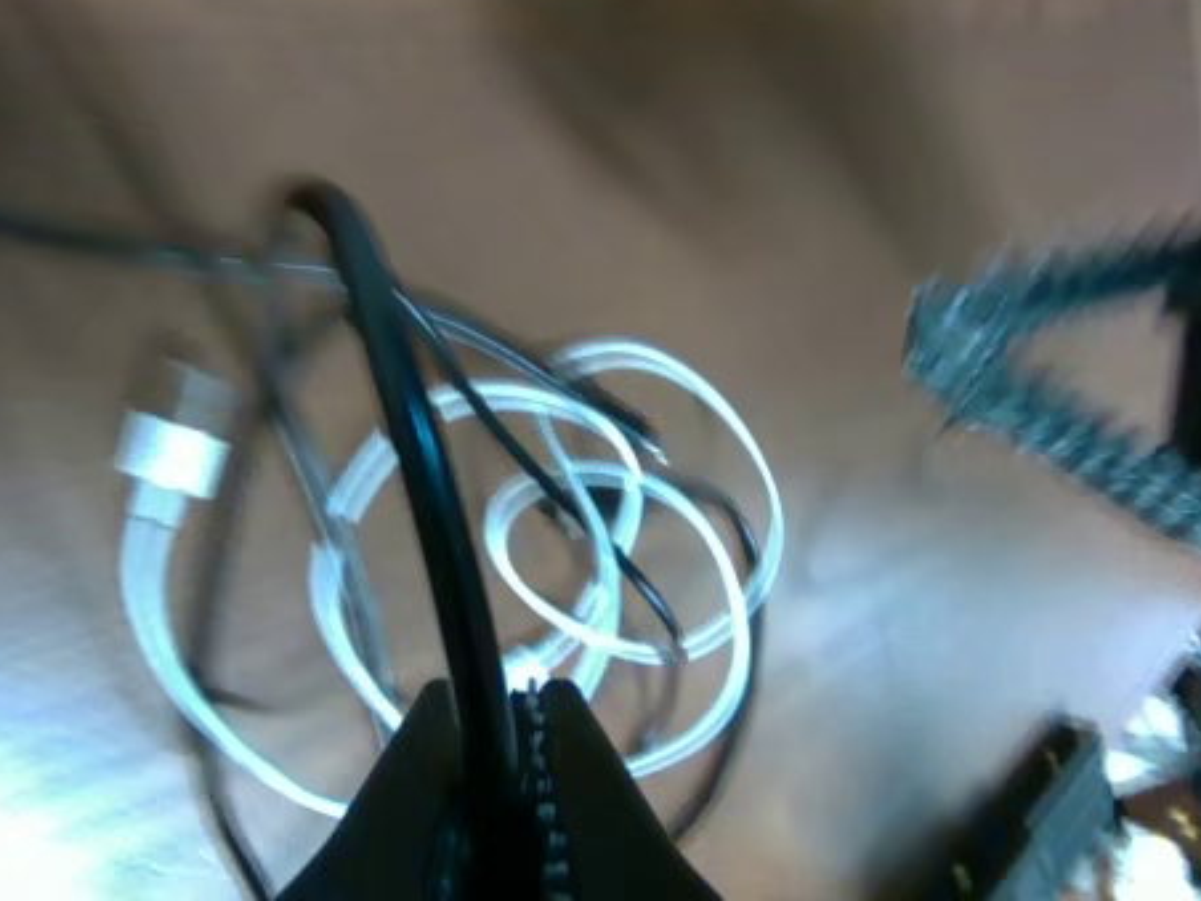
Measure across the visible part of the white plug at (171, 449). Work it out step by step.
Physical span ≈ 3.5 cm
Opposite edges: (146, 517), (201, 370)
Span in the image = √((201 − 146)² + (517 − 370)²) = 157 px
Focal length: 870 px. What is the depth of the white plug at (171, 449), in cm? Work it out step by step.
Depth = focal length × physical span / span in the image = 870 × 3.5 / 157 = 19.4 cm
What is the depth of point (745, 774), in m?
0.32
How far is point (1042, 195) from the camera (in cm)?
47.9
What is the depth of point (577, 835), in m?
0.06
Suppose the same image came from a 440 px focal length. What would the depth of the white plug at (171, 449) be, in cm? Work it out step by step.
Depth = focal length × physical span / span in the image = 440 × 3.5 / 157 = 9.8 cm
